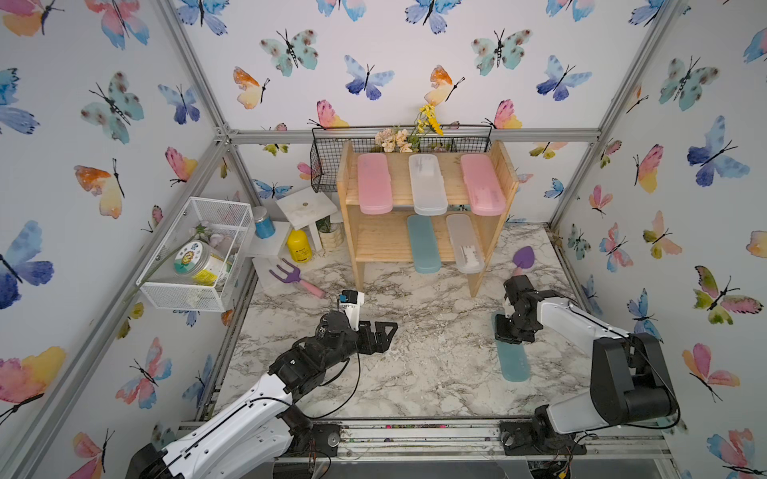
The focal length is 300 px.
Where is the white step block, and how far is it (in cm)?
(263, 252), 96.7 cm
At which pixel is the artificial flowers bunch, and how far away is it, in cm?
(390, 140), 83.9 cm
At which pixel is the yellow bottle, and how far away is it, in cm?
(299, 248), 103.5 cm
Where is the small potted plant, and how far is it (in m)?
(331, 234), 1.093 m
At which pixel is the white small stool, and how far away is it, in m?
(305, 207), 0.973 m
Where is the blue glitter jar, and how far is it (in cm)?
(265, 227), 96.2 cm
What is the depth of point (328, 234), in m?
1.097
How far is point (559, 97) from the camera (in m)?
0.895
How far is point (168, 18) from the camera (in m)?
0.713
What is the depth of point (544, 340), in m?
0.924
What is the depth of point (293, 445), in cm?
64.9
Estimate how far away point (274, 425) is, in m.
0.626
